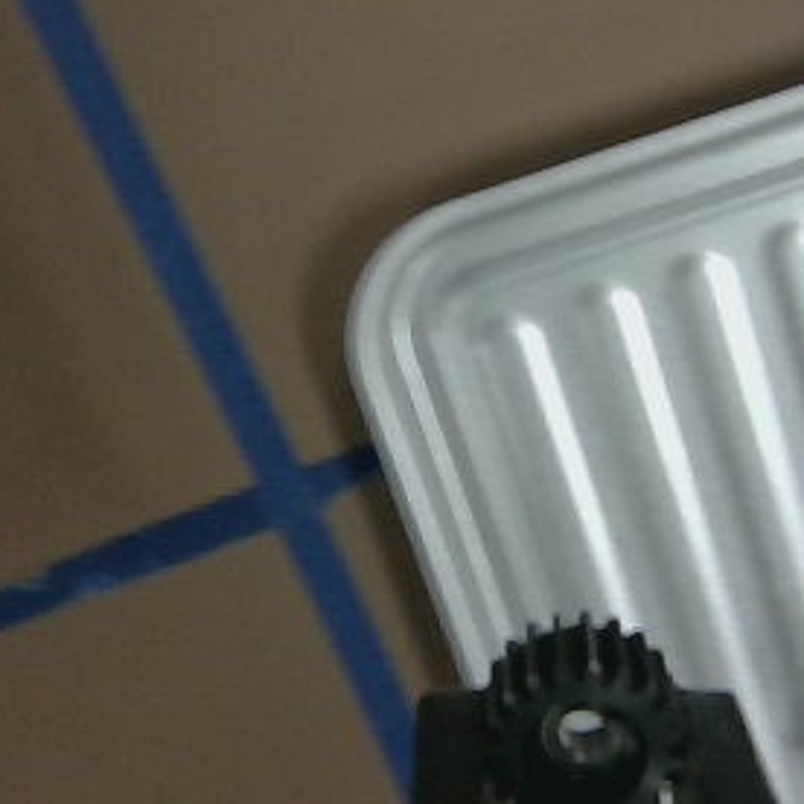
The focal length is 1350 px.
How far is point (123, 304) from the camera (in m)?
0.265
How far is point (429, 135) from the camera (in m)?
0.263
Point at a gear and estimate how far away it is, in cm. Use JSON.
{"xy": [584, 720], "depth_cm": 14.5}
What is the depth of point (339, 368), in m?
0.271
